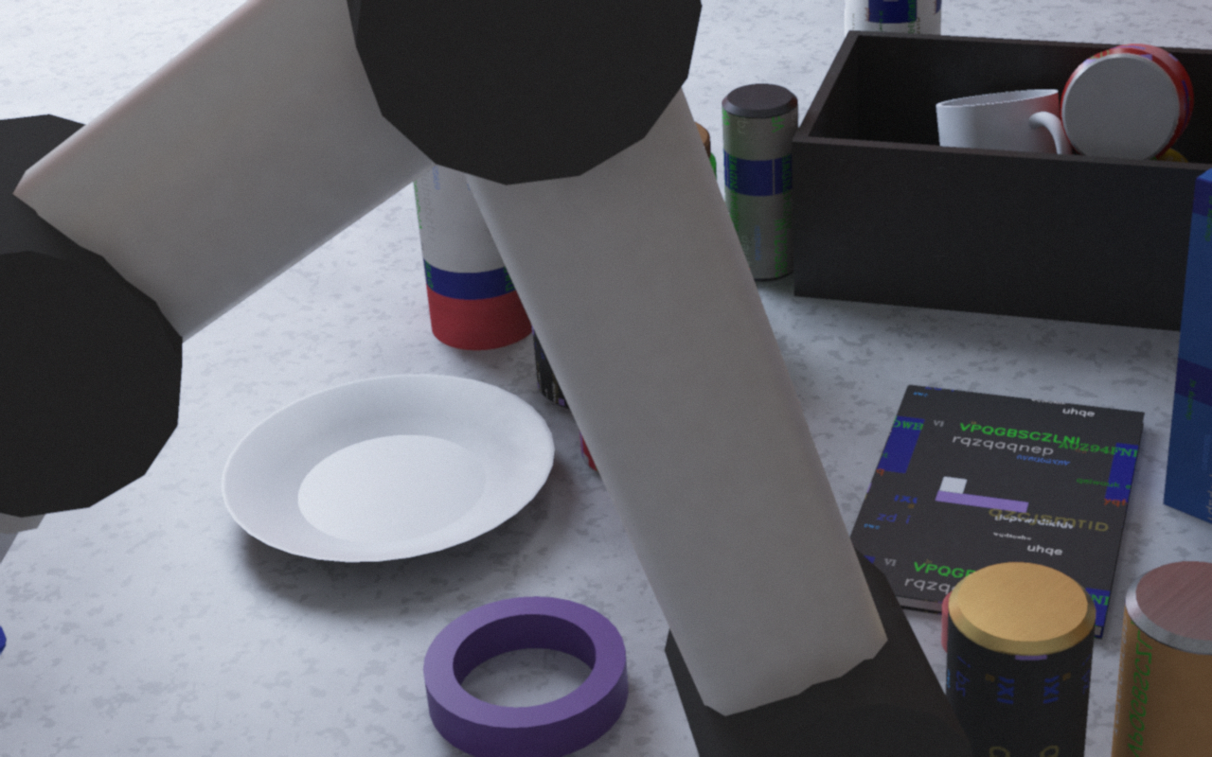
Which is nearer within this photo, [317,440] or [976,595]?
[976,595]

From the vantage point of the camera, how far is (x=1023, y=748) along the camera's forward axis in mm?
913

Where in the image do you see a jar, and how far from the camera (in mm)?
[1127,103], 1324 mm

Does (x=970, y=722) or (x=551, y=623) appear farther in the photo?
(x=551, y=623)

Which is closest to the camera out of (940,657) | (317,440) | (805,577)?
(805,577)

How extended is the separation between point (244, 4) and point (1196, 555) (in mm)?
693

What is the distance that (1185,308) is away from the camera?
110.0cm

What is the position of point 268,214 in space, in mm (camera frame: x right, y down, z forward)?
(-109, -53, 644)

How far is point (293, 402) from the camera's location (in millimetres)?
1286

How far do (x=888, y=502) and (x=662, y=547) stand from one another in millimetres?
468

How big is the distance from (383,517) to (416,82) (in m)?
0.642

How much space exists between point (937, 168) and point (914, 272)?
81 millimetres

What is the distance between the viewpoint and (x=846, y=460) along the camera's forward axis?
4.040ft

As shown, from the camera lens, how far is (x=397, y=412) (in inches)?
50.84

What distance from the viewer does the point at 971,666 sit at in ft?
2.966

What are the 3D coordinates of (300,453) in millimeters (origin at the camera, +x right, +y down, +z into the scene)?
(-193, 48, 1260)

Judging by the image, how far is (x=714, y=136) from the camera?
164.4cm

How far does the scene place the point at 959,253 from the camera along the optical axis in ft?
4.441
